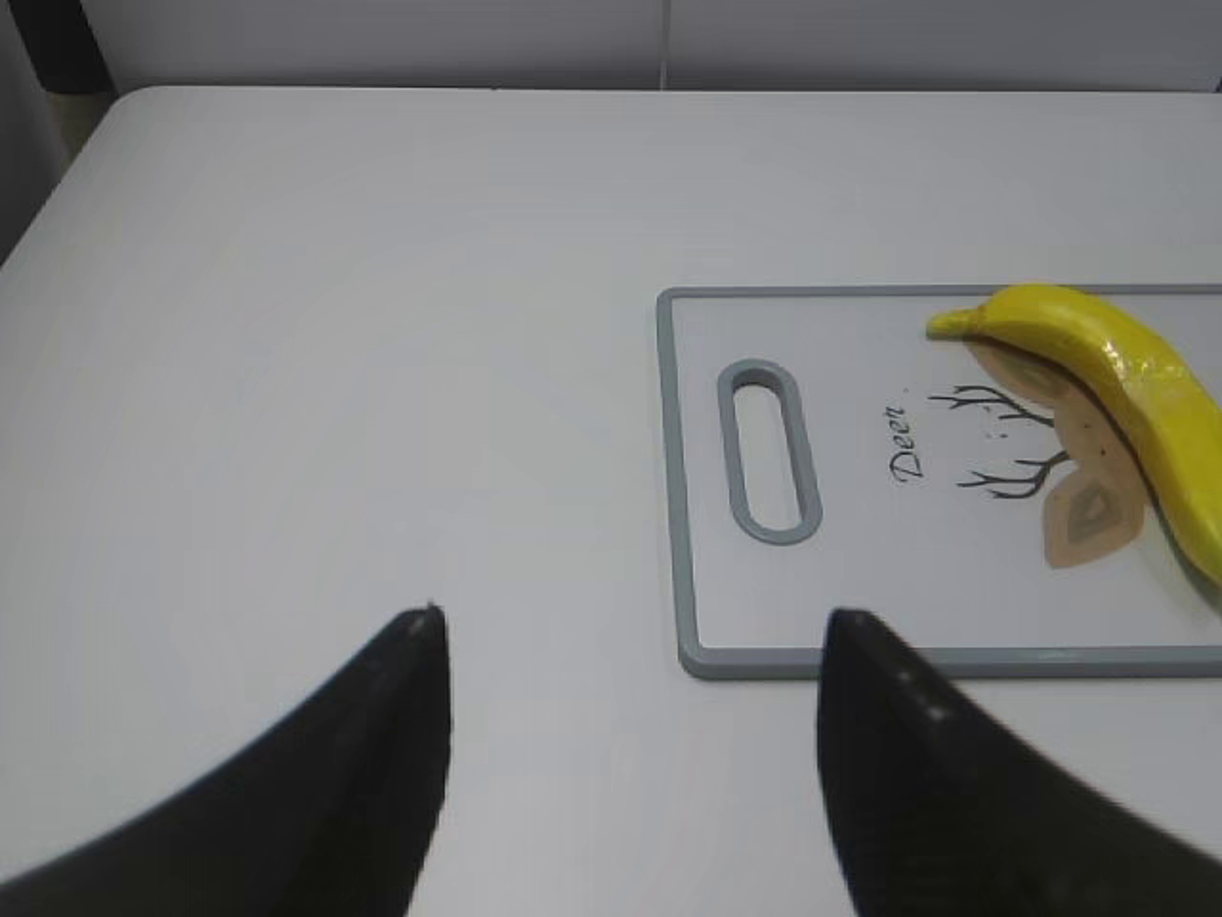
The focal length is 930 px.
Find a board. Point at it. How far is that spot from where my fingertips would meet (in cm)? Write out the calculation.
Where the fingertips would meet: pixel (631, 683), depth ≈ 12.0 cm
Board: pixel (948, 488), depth ≈ 42.7 cm
Forward = object depth − fingertip depth = 42.7 − 12.0 = 30.7 cm
Right of the fingertips ≈ 14.9 cm
Down from the fingertips ≈ -0.6 cm
Straight-line distance = √(forward² + right² + down²) = √(30.7² + 14.9² + (-0.6)²) = 34.1 cm
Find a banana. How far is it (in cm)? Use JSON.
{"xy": [1169, 419], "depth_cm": 41.6}
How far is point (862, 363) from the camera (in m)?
0.480
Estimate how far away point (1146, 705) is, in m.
0.365
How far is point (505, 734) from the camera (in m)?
0.357
